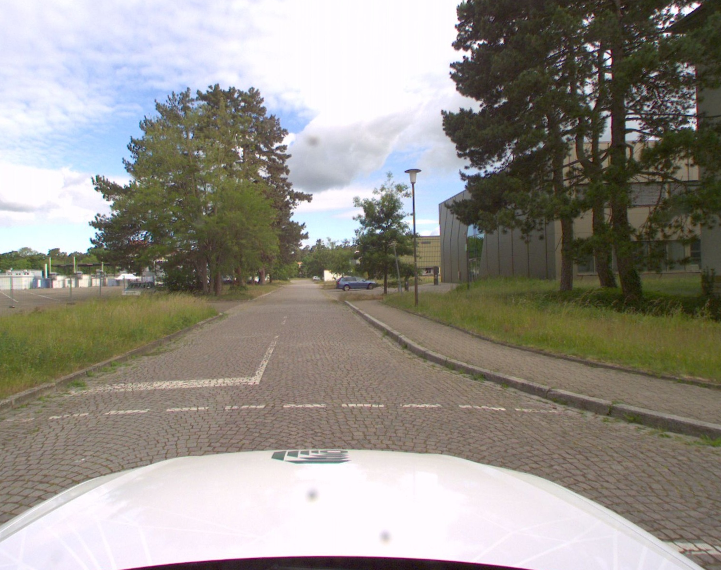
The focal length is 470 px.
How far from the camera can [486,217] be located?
1849 centimetres

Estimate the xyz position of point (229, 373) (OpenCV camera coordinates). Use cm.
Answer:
(-214, 140, 731)

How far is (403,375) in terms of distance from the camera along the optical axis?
7487 mm

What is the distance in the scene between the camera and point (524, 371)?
24.9 ft

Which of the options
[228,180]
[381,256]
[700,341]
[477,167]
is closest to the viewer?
[700,341]

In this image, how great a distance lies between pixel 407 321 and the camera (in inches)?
576

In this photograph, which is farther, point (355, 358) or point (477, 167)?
point (477, 167)

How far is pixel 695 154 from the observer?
15414 millimetres

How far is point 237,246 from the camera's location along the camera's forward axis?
3068 cm

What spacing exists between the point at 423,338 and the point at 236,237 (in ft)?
73.1

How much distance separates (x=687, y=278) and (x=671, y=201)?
18739mm

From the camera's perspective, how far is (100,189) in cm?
3855

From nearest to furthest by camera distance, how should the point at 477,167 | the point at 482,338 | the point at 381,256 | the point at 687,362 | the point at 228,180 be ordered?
the point at 687,362 → the point at 482,338 → the point at 477,167 → the point at 381,256 → the point at 228,180

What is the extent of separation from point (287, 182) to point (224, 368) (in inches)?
1588

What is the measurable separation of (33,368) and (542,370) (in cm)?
789

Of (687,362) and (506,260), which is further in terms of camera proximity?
(506,260)

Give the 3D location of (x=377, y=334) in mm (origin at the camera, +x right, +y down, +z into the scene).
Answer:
(385, 1336, 13190)

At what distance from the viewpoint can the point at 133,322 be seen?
11733mm

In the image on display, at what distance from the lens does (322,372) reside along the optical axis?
7.46m

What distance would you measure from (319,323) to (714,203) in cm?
1199

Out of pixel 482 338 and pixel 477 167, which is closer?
pixel 482 338

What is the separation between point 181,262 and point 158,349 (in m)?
27.7

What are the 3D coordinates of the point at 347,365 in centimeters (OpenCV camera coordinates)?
(-28, 136, 804)
